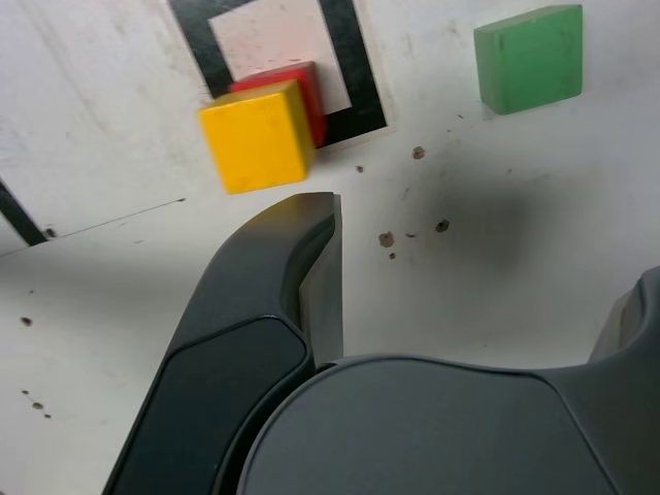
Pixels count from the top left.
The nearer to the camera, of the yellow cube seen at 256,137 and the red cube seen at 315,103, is the yellow cube.
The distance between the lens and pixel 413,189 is 27.1 centimeters.
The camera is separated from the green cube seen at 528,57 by 19.2 centimeters.
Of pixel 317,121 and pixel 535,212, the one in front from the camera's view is pixel 317,121.
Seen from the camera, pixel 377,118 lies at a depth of 24.9 centimeters.
